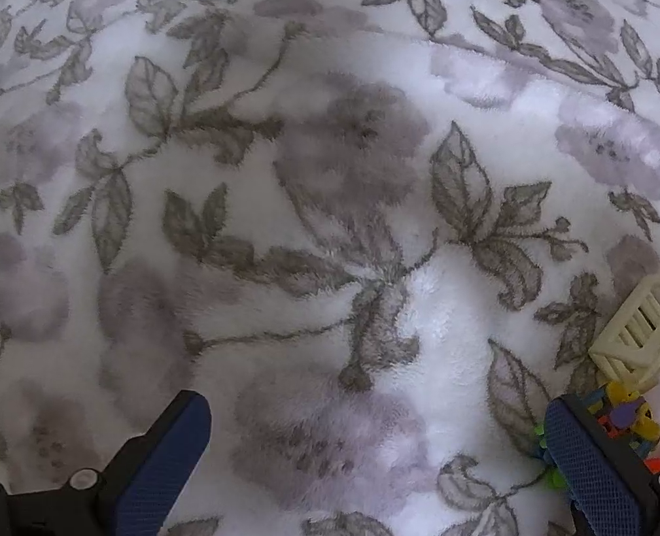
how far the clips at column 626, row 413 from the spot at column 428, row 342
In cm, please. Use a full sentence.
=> The distance separating the clips at column 626, row 413 and the spot at column 428, row 342 is roughly 8.2 centimeters.
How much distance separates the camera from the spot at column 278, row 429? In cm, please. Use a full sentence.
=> The distance between the camera and the spot at column 278, row 429 comes out to 13.5 centimeters.
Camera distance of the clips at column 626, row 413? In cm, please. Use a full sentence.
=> In this image, the depth of the clips at column 626, row 413 is roughly 11.0 centimeters.
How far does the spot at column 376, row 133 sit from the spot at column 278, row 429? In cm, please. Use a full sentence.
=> Measured in 3D, the distance from the spot at column 278, row 429 to the spot at column 376, row 133 is 12.1 centimeters.
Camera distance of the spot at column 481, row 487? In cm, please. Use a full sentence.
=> From the viewpoint of this photo, the spot at column 481, row 487 is 13.0 centimeters away.
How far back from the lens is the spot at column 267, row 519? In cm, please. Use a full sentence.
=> The spot at column 267, row 519 is at a depth of 12.8 centimeters.
